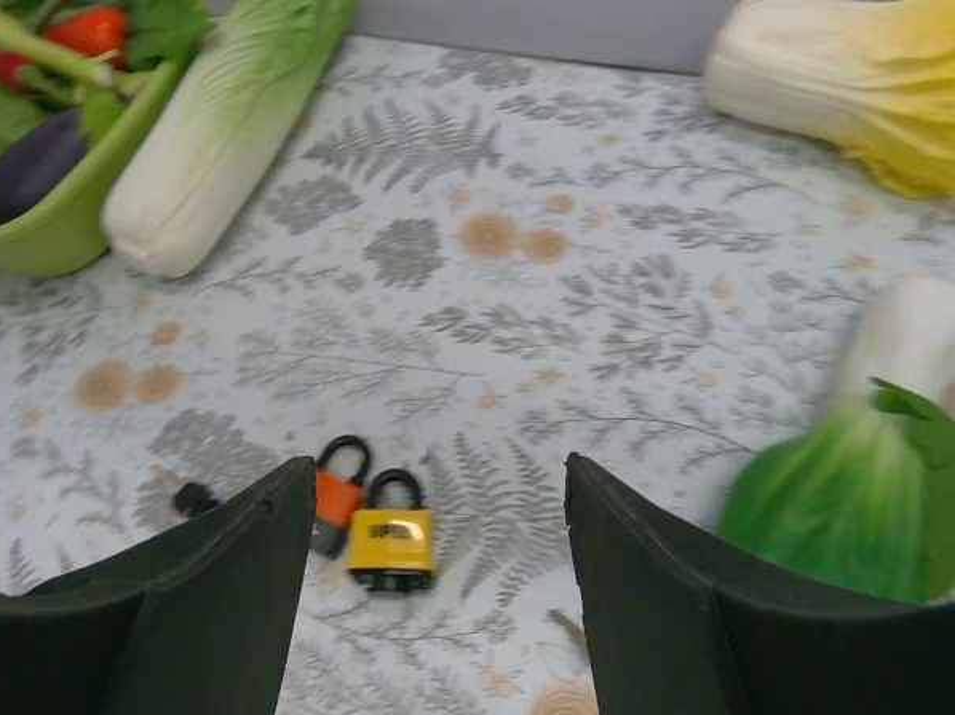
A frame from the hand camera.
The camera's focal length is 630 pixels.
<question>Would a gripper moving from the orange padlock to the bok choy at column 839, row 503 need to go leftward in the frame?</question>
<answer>No.</answer>
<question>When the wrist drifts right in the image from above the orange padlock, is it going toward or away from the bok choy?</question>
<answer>Toward.</answer>
